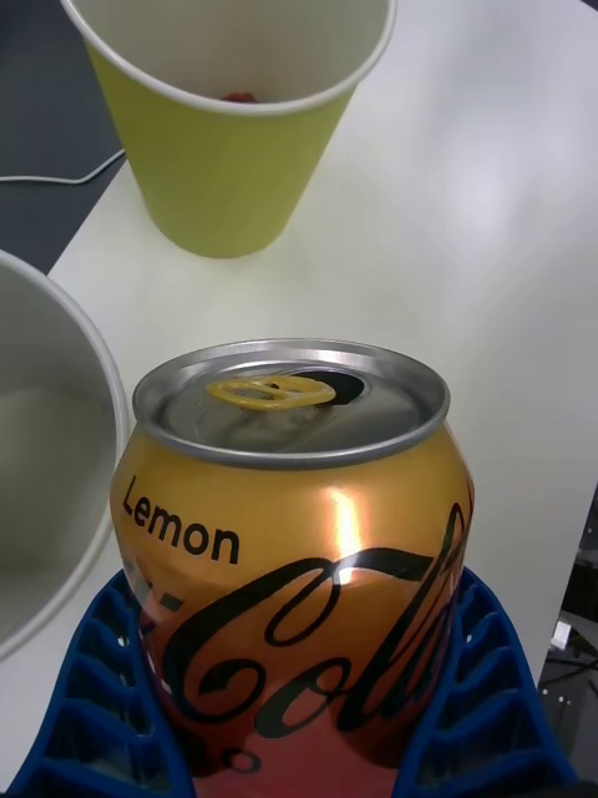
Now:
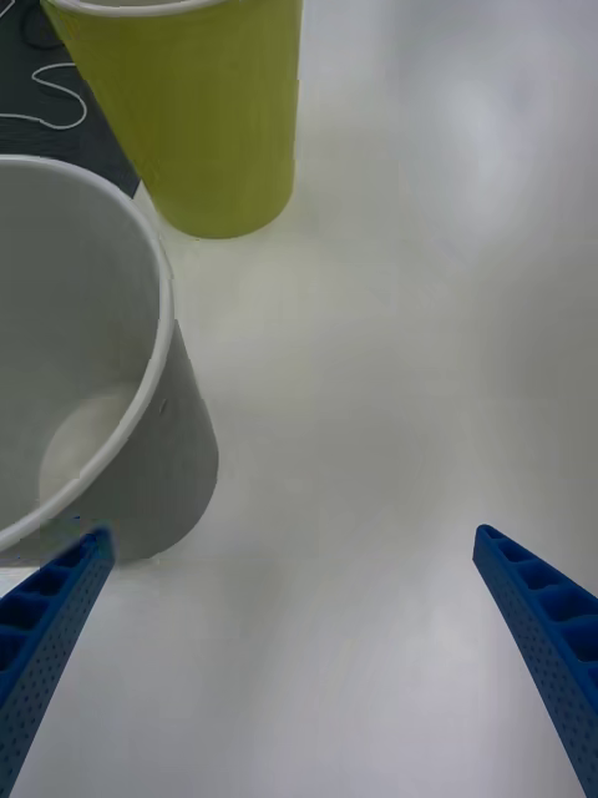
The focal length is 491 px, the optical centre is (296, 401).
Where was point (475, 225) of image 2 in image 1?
[438, 335]
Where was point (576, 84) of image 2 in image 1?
[576, 220]
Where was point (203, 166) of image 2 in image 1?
[203, 213]
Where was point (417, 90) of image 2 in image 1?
[441, 165]
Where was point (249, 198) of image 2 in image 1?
[240, 242]
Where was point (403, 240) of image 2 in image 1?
[370, 327]
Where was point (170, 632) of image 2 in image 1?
[46, 646]
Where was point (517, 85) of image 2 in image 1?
[529, 199]
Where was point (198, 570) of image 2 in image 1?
[87, 596]
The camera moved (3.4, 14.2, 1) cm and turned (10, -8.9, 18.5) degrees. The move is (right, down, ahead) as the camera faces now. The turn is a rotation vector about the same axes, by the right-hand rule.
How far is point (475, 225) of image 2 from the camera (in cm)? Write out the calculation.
Same point in image 1: (438, 335)
Lens distortion: small
With the camera's turn undone = (438, 335) rotated by (-10, 8.9, -18.5) degrees = (505, 363)
Disparity in y = 363 − 225 = 138 px
Pixels from centre = 363 − 401 = -38 px
Depth = (focal length × move down − pixels from centre × move ahead) / disparity = (491 × 14.2 − (-38) × 1) / 138 = (6972.2 − (-38)) / 138 = 7010.2 / 138 = 50.8 cm
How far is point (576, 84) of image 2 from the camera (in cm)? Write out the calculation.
Same point in image 1: (576, 220)
Lens distortion: small
With the camera's turn undone = (576, 220) rotated by (-10, 8.9, -18.5) degrees = (599, 207)
Disparity in y = 207 − 84 = 123 px
Pixels from centre = 207 − 401 = -194 px
Depth = (focal length × move down − pixels from centre × move ahead) / disparity = (491 × 14.2 − (-194) × 1) / 123 = (6972.2 − (-194)) / 123 = 7166.2 / 123 = 58.3 cm
